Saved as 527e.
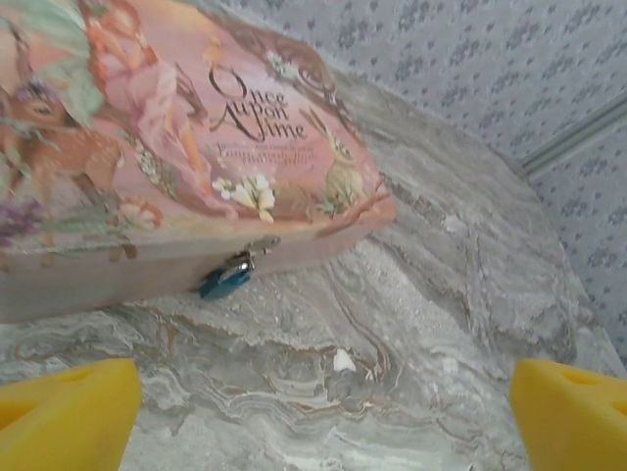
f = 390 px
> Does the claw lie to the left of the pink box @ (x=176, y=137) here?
No
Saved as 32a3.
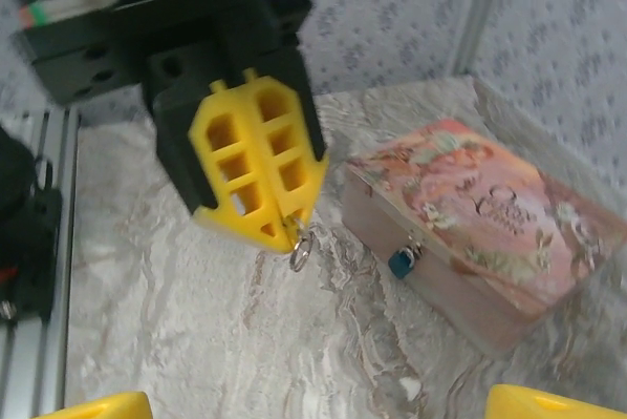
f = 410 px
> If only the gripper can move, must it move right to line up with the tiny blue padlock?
Yes
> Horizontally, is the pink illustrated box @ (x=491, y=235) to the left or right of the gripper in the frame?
right
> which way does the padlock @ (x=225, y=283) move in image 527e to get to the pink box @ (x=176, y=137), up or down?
up
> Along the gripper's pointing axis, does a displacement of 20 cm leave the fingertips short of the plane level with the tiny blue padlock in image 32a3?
Yes
